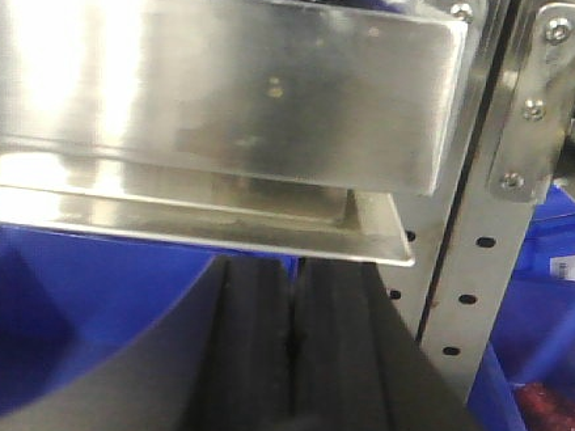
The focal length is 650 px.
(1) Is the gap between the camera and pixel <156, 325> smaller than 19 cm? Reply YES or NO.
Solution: YES
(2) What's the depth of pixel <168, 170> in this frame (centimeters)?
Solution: about 27.1 cm
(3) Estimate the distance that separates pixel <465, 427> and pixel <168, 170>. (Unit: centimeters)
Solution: about 21.2 cm
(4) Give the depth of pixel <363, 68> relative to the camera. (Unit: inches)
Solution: about 9.4 in
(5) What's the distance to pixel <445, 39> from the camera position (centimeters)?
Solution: about 23.5 cm
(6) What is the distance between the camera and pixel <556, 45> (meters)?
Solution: about 0.357 m
